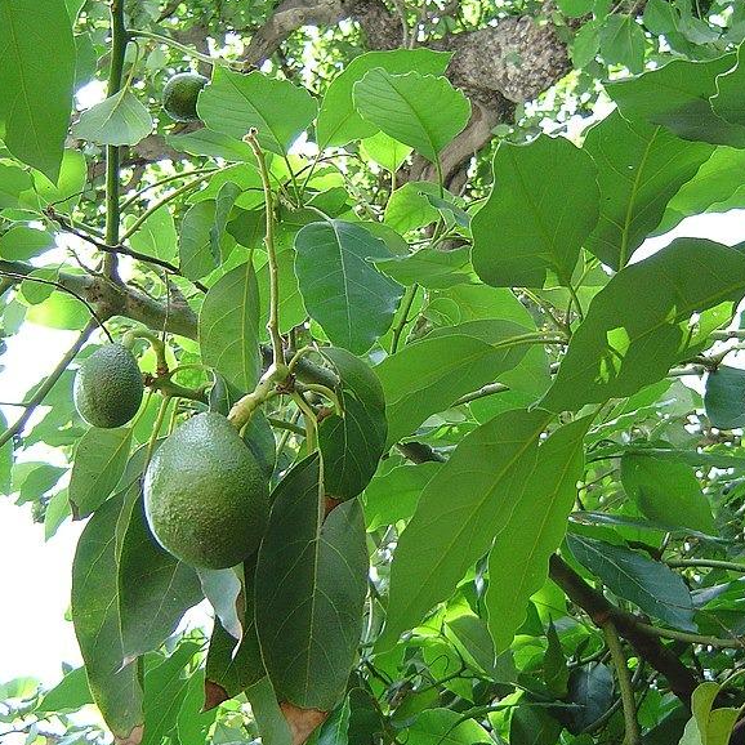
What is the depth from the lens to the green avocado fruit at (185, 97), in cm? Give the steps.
Edges: (185, 72), (185, 122)
Real size parallel to the image plane ≈ 5.5 cm
Size in the image = 122 - 72 = 50 px
Focal length ≈ 960 px
Distance from the camera = focal length * real size / size in the image = 960 * 5.5 / 50 = 105.6 cm
